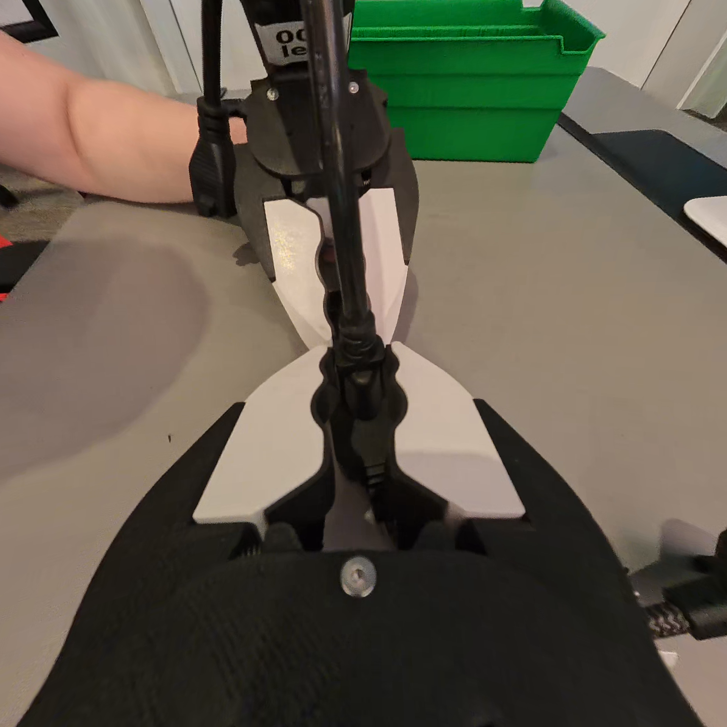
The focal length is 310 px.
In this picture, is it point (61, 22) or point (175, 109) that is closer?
point (175, 109)

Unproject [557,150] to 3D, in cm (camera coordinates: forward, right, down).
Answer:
(36.8, 23.4, -25.8)

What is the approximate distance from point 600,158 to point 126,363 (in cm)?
52.0

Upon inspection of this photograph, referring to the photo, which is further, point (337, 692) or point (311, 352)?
point (311, 352)

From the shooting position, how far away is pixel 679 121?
40.7cm

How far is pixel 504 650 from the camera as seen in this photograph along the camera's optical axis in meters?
0.042

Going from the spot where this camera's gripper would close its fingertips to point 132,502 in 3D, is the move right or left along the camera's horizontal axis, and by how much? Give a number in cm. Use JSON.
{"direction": "left", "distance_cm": 11.7}

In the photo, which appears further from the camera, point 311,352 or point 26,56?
point 26,56

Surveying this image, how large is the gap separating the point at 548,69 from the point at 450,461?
386 mm

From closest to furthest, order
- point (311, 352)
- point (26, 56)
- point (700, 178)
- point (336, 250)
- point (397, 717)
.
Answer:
point (397, 717), point (336, 250), point (311, 352), point (26, 56), point (700, 178)

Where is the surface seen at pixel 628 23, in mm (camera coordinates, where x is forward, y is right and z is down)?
(2106, 1829, -2349)

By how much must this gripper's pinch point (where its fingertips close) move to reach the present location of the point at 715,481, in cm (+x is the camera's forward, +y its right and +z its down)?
(1.0, 18.0, 6.6)

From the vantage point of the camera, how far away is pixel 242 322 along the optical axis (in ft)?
0.738

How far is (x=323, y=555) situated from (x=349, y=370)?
0.265 ft

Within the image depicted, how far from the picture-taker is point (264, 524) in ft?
0.207

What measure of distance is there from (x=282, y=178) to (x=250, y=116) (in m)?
0.033

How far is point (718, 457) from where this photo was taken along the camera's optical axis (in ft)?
0.530

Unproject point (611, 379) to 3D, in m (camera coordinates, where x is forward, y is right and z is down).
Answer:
(0.190, 0.154, 0.010)

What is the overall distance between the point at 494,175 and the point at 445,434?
0.362 meters

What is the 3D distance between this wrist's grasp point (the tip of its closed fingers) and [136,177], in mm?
308

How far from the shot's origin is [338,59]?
0.234ft

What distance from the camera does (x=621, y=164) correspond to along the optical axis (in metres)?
0.343

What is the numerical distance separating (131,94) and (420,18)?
1.231ft

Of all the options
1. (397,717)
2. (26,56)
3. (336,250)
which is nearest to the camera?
(397,717)

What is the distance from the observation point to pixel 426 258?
260mm

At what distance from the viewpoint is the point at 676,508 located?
148mm

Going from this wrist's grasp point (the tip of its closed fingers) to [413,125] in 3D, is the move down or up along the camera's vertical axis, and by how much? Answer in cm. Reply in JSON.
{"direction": "up", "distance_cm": 25.3}
